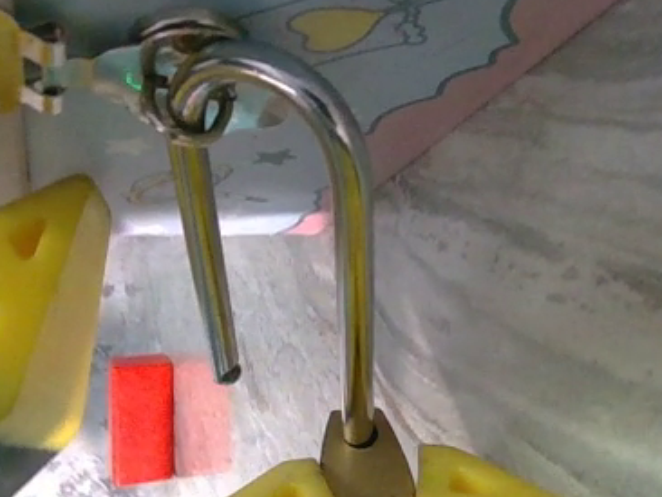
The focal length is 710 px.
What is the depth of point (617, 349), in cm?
7.7
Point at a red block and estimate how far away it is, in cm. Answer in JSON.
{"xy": [138, 378], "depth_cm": 35.4}
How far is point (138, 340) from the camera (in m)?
0.503
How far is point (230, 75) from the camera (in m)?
0.066
